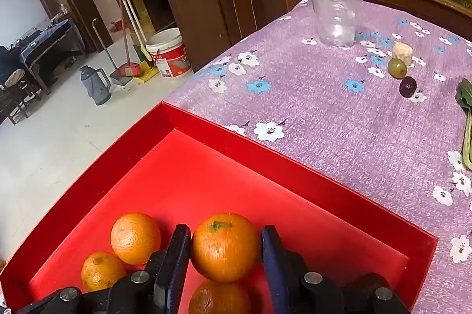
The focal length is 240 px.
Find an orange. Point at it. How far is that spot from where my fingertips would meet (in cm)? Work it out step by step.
Where the fingertips would meet: pixel (225, 235), depth: about 12.9 cm
Orange: pixel (225, 244), depth: about 10.5 cm
Ahead = object depth - fingertip depth = 10.5 - 12.9 = -2.4 cm
Right of the fingertips: about 0.0 cm
Down from the fingertips: about -0.3 cm
Total distance = sqrt(ahead^2 + right^2 + down^2) = sqrt((-2.4)^2 + 0.0^2 + (-0.3)^2) = 2.4 cm
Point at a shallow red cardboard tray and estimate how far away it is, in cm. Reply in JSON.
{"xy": [177, 168], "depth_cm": 20.0}
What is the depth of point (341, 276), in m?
0.122
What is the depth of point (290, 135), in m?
0.197
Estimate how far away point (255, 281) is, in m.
0.134
